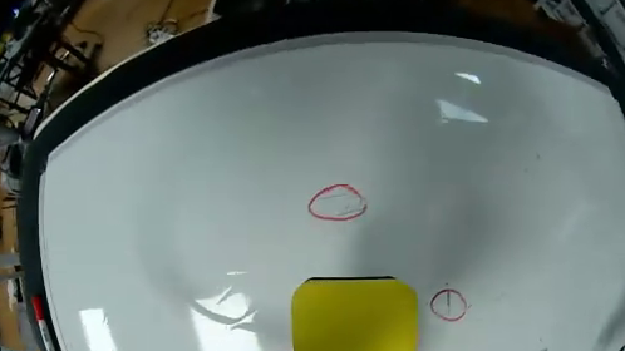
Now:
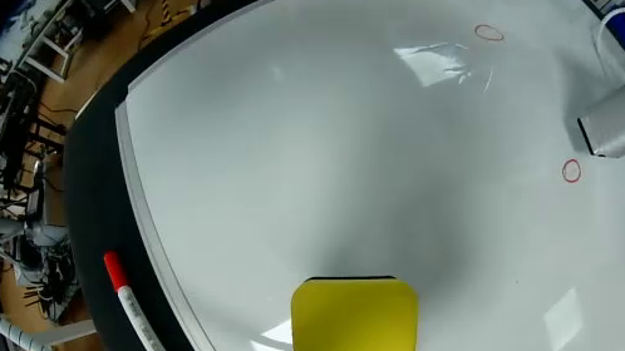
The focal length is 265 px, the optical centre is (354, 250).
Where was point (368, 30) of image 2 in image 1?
[172, 191]
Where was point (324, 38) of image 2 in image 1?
[138, 193]
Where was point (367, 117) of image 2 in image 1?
[142, 304]
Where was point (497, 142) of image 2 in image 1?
out of view
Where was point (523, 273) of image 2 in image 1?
out of view
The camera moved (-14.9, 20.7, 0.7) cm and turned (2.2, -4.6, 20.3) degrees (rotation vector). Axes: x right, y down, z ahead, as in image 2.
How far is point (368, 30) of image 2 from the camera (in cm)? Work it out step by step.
Match in image 1: (172, 191)
Lens distortion: too large to triangulate
Depth by eye ≈ 17.6 cm
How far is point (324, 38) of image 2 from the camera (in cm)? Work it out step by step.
Match in image 1: (138, 193)
Lens distortion: too large to triangulate
Depth by eye ≈ 17.5 cm
